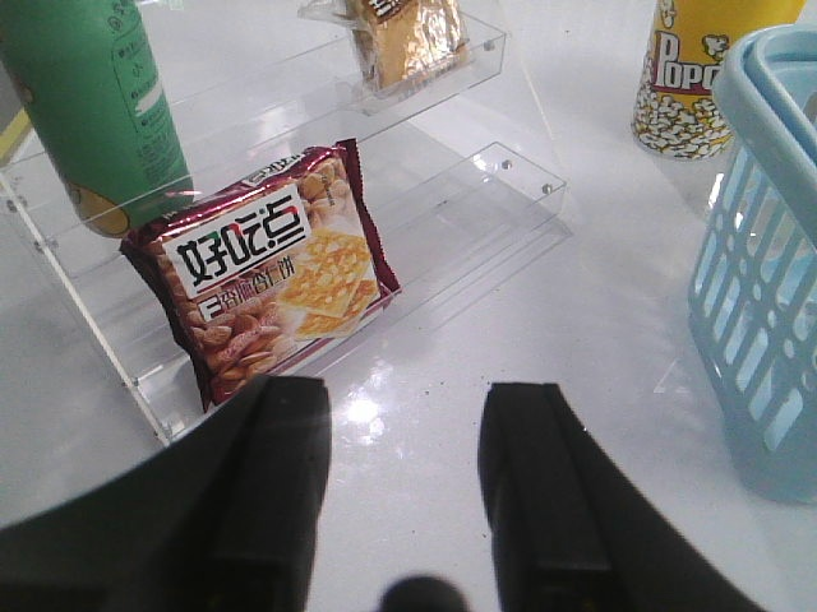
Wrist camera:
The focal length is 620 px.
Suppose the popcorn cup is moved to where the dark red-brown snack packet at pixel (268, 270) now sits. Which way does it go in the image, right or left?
Left.
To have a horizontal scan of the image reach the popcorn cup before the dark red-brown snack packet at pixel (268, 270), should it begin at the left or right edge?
Right.
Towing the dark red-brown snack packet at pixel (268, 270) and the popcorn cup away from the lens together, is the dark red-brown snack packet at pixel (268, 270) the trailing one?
Yes.
